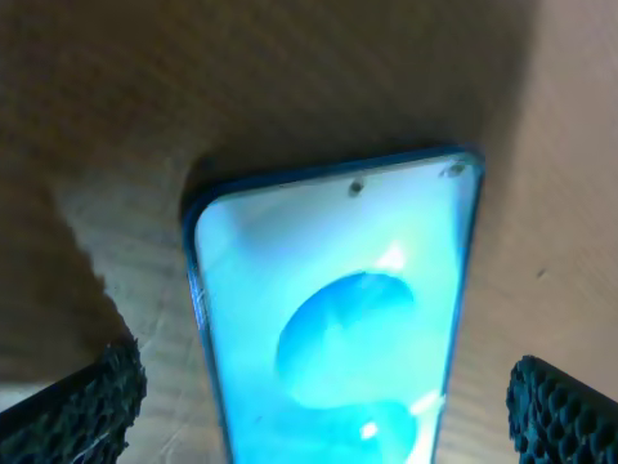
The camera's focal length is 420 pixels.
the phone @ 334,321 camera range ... 11 centimetres.
